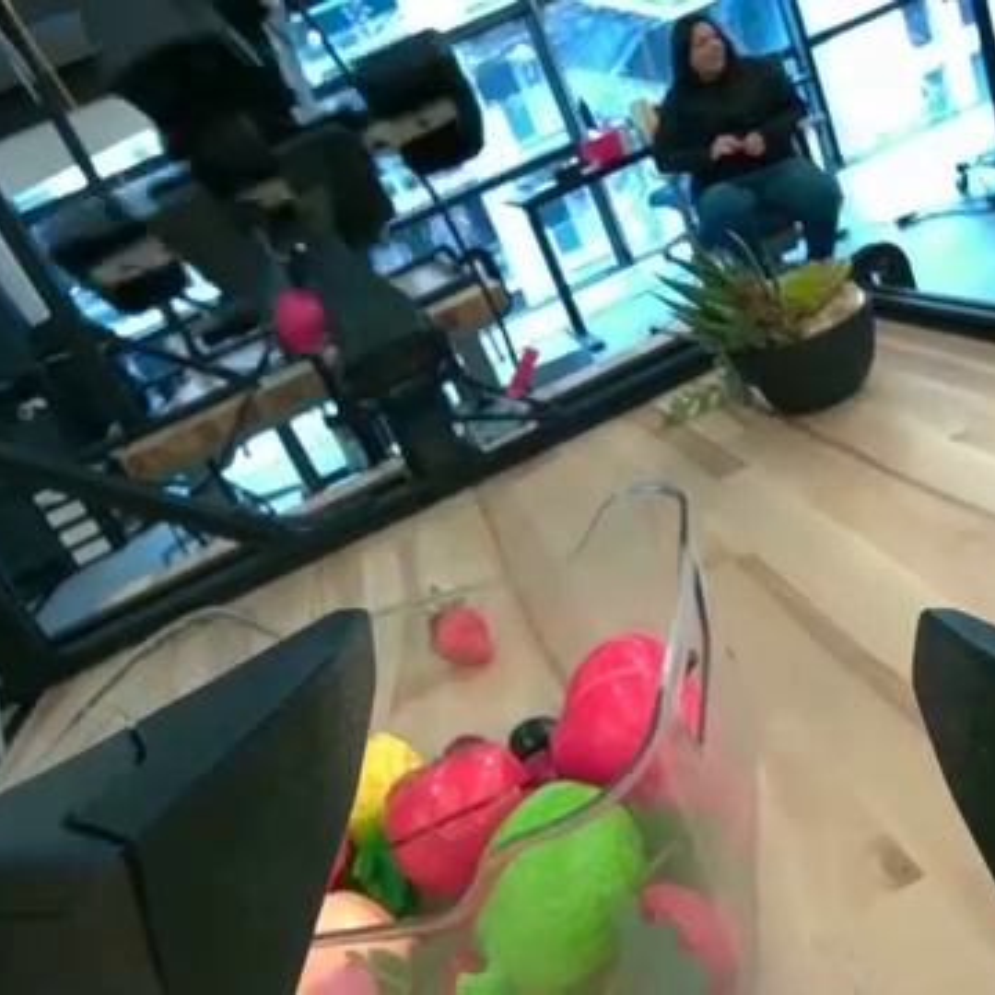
What distance separates the red apple at (x=451, y=800) from the camera in centimeters? 30.3 centimeters
What's the left-right separation from the fingertips to the red apple at (x=451, y=800) in centimeters? 5.5 centimeters left
How far off is the strawberry at (x=457, y=623) from the hand's fingertips in centimeters? 39.8 centimeters
